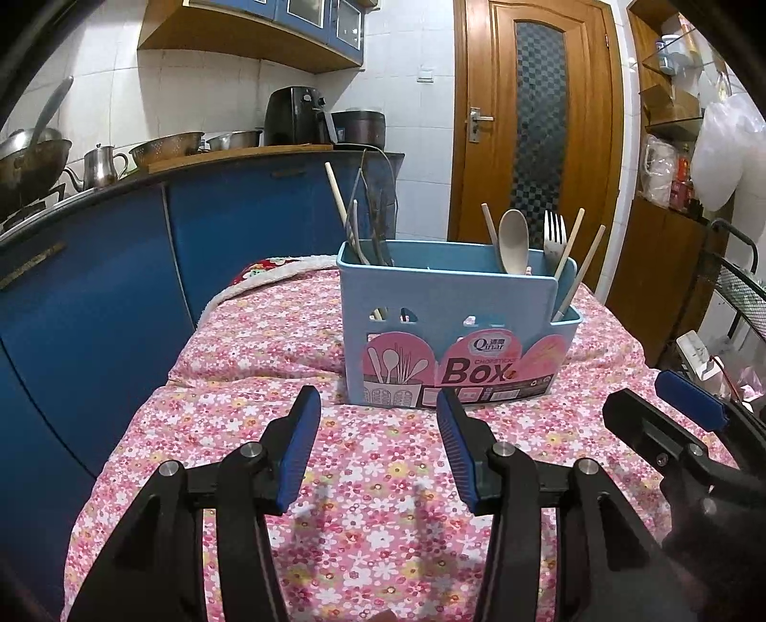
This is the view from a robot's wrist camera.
- width across the blue utensil box: 5 inches.
- the blue utensil box compared to the metal fork, nearer: The blue utensil box.
- sensor-to-pink flowered cloth distance: 5 inches.
- the spoon at 512,232 depth from viewpoint: 8 inches.
